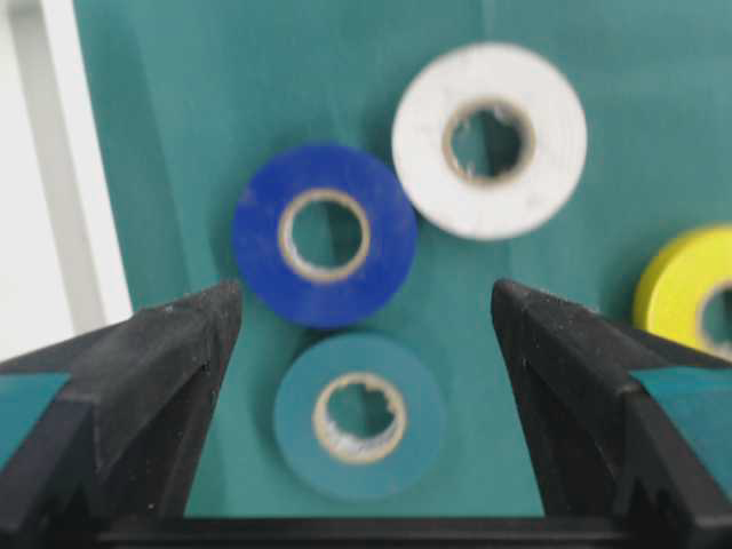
Question: For the log: distance between the teal tape roll located at (360,416) and the spot at pixel (496,426) (m)?
Answer: 0.059

Question: For the log: distance between the spot at pixel (71,364) and the spot at pixel (227,109) (m)?
Answer: 0.219

Question: For the log: distance between the spot at pixel (689,113) and the spot at pixel (673,128) (m)?
Answer: 0.009

Question: For the log: distance between the spot at pixel (17,109) and the spot at pixel (589,249) (m)?
Answer: 0.251

Question: Depth estimate for the spot at pixel (71,364), please. Give it in m.
Answer: 0.106

Question: How far is the teal tape roll located at (360,416) from where the picture was taken (m)?
Answer: 0.318

Question: Distance from camera to the spot at pixel (673,128): does it exceed 0.1 metres?
Answer: yes

